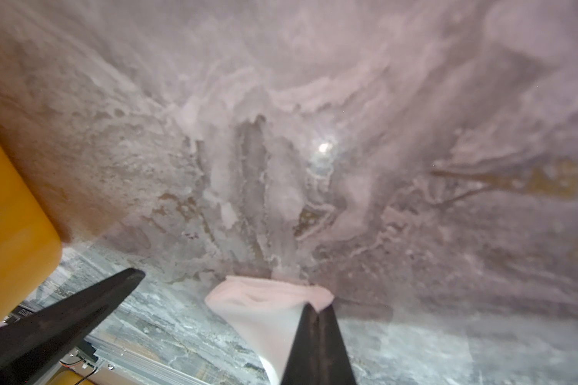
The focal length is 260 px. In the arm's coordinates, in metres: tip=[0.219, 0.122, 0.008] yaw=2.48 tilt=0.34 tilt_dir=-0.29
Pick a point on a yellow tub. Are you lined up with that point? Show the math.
Yellow tub: pixel (10, 219)
Spot straight below the gripper: (318, 309)
Offset right in the picture: about -0.140 m
Offset up in the picture: about 0.014 m
Picture right, in the arm's axes = (cos(yaw), sin(yaw)) = (cos(2.48), sin(2.48)) = (-0.789, 0.614)
Picture up, in the arm's axes = (-sin(yaw), cos(yaw)) = (-0.614, -0.789)
Move = offset right * picture right + offset up * picture up = -0.140 * (-0.789, 0.614) + 0.014 * (-0.614, -0.789) = (0.102, -0.097) m
Target = tip + move = (0.219, 0.122) + (0.102, -0.097) = (0.321, 0.025) m
Distance to move = sqrt(0.102^2 + (-0.097)^2) = 0.141 m
Lined up (within 0.02 m)? 0.141 >= 0.02, so no
